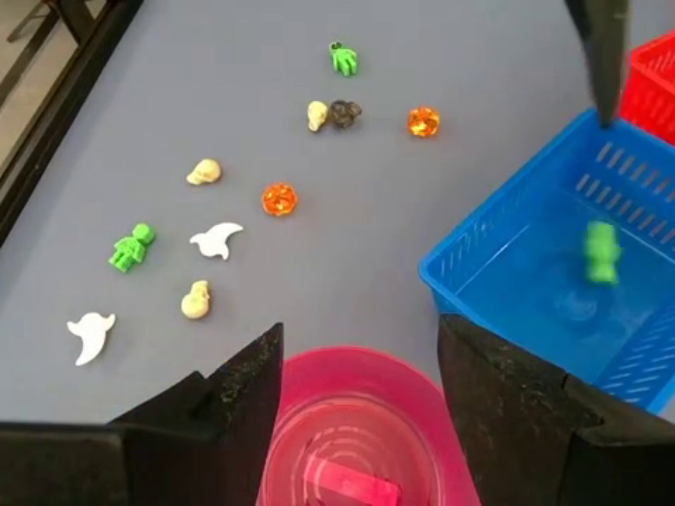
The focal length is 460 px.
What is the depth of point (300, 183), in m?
0.328
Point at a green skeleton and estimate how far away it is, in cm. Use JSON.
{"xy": [128, 255], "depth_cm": 30.1}
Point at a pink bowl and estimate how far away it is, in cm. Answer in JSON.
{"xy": [366, 450], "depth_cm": 23.6}
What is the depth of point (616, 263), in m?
0.271
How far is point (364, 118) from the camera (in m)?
0.351
